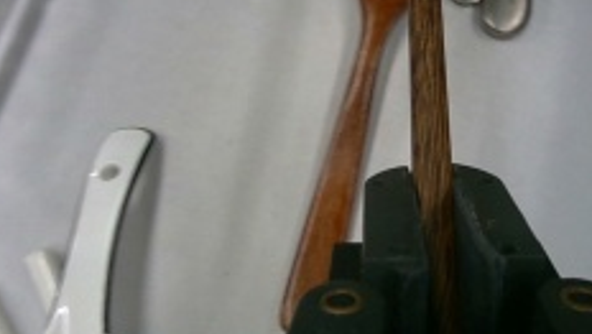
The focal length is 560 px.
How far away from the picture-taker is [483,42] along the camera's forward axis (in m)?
0.196

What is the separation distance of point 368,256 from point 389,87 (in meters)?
0.128

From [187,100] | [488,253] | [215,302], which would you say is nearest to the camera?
[488,253]

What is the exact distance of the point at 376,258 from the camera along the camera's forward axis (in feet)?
0.252

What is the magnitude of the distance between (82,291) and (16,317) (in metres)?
0.031

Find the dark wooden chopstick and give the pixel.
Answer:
[429, 59]

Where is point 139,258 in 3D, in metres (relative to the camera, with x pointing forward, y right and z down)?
(0.191, -0.050, 0.030)

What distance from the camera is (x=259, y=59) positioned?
8.10 inches

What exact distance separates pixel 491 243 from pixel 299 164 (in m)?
0.121

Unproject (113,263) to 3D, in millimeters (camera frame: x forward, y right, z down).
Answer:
(189, -58, 31)

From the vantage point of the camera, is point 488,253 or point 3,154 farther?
point 3,154

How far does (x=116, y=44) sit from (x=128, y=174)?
0.051 metres

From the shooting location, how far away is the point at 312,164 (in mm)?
192

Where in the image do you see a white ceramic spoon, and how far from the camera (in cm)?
(85, 299), 17.7 cm

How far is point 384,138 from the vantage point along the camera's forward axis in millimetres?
191

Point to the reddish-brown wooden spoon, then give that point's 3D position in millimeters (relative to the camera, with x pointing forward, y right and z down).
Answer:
(361, 85), at (188, 23, -28)

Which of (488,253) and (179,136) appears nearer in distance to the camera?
(488,253)

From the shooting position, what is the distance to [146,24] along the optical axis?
215 mm

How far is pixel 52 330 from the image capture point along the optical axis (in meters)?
0.176

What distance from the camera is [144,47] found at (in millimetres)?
212
